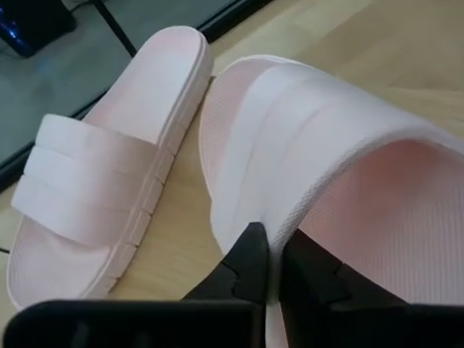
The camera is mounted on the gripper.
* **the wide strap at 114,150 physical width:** 1 inch
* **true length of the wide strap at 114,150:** 3 inches
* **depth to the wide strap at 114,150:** 8 inches
